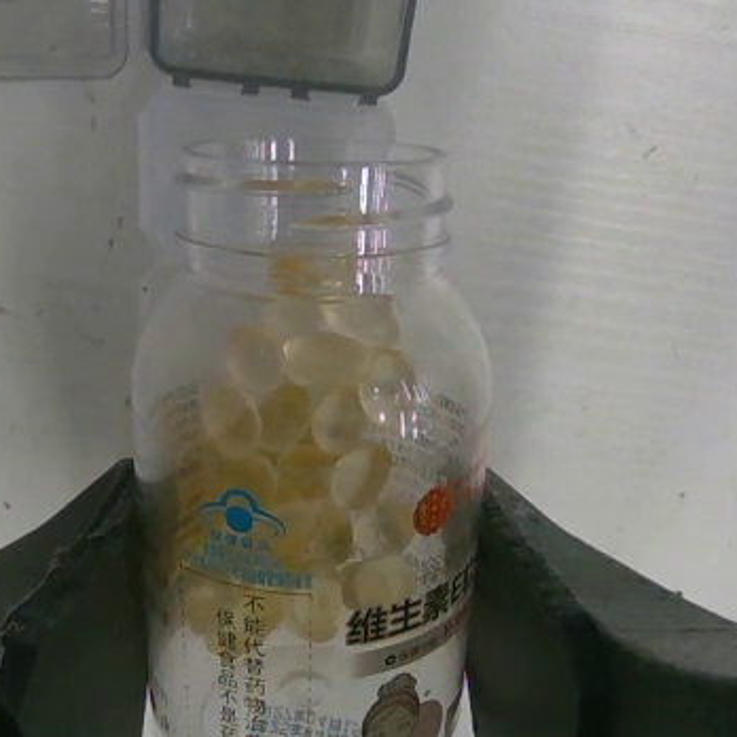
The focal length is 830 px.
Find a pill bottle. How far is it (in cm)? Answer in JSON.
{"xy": [314, 365], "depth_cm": 9.7}
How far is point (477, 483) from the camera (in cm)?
11.3
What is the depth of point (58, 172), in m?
0.15
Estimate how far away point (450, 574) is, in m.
0.11
